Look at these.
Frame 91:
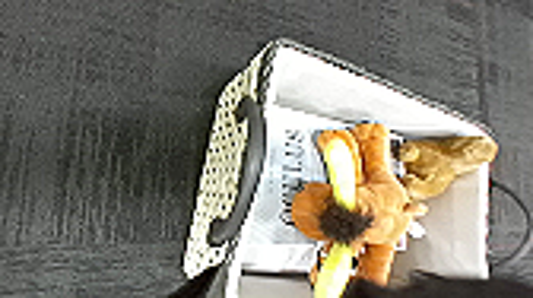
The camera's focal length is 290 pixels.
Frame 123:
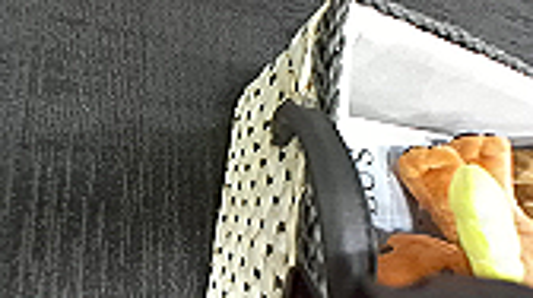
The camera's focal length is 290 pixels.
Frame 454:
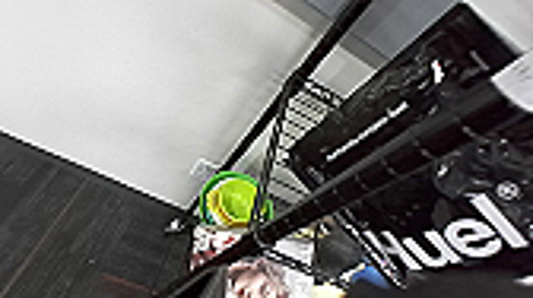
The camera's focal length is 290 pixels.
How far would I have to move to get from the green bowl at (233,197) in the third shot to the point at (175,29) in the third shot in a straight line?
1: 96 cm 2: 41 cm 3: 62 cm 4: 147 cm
2: 41 cm
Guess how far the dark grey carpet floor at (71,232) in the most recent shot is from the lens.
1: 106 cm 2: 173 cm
1: 106 cm
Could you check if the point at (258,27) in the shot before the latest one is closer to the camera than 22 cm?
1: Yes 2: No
2: No
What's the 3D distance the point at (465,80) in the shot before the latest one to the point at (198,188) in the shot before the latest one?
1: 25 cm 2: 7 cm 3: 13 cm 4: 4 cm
1: 25 cm
